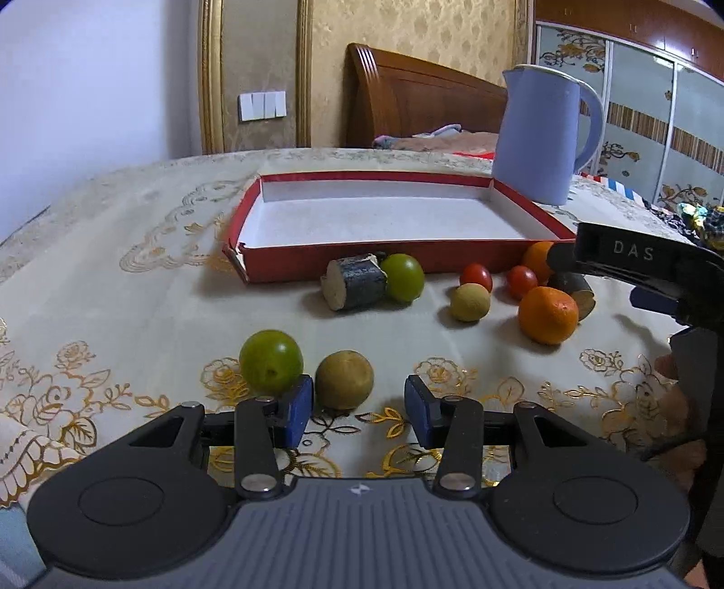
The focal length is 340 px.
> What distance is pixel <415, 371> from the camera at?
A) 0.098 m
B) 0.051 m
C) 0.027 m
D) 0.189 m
D) 0.189 m
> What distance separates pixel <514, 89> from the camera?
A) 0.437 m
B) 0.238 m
A) 0.437 m
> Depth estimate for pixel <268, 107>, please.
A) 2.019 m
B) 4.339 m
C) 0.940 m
C) 0.940 m
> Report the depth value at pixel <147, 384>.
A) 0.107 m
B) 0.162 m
B) 0.162 m
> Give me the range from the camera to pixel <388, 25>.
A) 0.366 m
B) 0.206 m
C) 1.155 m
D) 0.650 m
C) 1.155 m
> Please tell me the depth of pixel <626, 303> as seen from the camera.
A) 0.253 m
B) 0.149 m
A) 0.253 m
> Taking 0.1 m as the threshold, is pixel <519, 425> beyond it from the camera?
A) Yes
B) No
B) No
